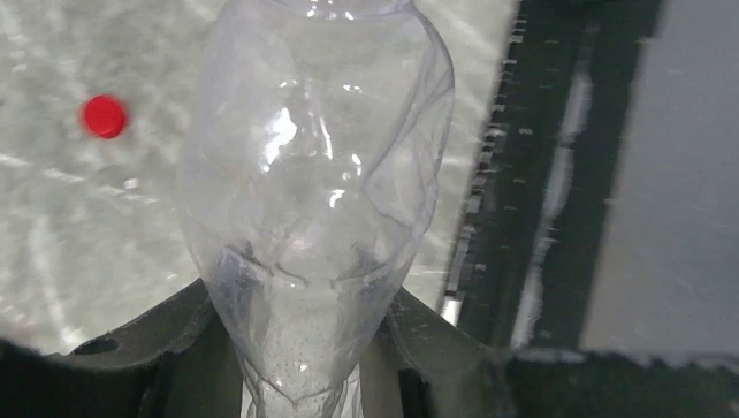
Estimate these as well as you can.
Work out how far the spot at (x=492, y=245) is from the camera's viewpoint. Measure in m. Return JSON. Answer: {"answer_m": 0.414}
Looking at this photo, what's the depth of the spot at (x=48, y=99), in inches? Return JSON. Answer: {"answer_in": 13.9}
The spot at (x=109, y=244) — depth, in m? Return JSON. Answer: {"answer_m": 0.357}
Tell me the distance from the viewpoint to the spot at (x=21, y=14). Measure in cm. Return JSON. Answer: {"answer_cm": 35.2}
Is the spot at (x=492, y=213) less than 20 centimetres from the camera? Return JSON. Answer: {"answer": false}
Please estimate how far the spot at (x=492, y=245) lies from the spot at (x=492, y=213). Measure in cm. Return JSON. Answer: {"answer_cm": 2.6}
